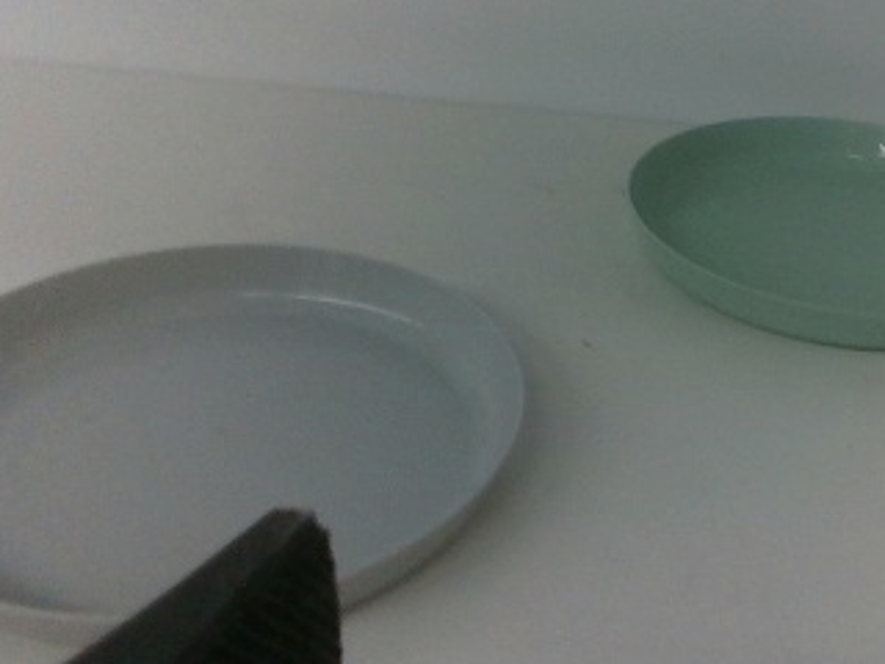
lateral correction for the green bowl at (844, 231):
Right
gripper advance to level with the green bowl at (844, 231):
427 millimeters
